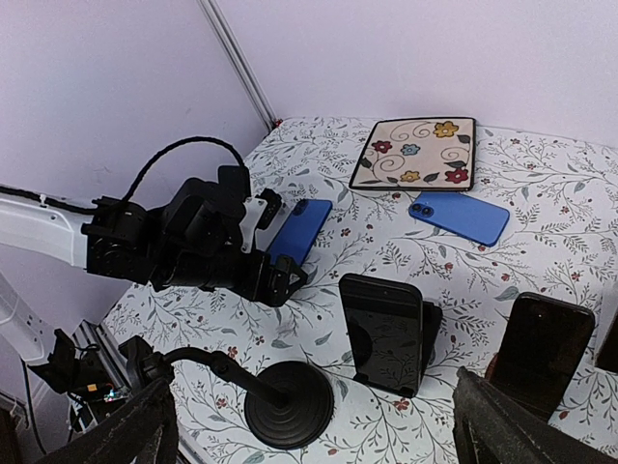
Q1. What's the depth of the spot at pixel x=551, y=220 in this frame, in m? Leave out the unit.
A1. 0.376

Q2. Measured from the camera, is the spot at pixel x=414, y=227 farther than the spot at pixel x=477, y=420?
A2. yes

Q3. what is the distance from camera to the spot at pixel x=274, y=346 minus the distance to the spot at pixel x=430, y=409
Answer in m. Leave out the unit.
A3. 0.127

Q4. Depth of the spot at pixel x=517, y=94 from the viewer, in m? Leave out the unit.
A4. 0.470

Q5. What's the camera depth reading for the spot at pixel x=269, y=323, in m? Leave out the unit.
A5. 0.450

